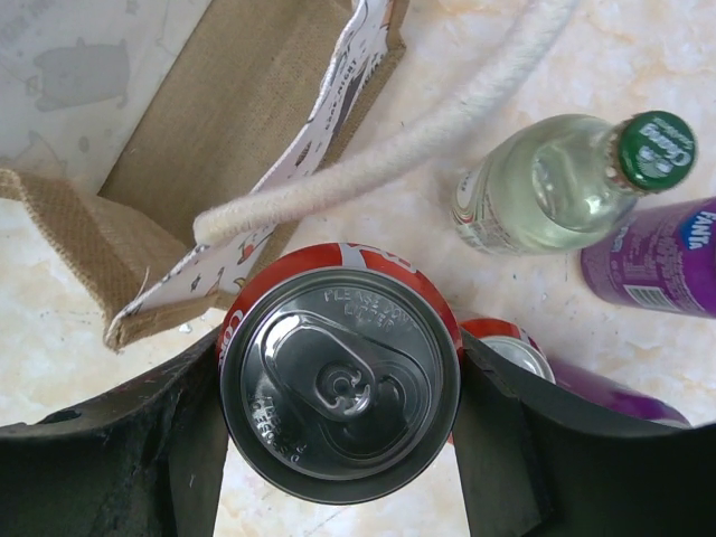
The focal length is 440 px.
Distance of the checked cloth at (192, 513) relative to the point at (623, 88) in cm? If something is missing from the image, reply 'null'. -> null
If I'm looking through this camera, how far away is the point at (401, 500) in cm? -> Somewhere near 31.1 cm.
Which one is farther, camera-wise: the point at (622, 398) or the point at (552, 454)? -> It's the point at (622, 398).
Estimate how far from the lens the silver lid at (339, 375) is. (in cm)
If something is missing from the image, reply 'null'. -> Roughly 10.2 cm from the viewpoint.
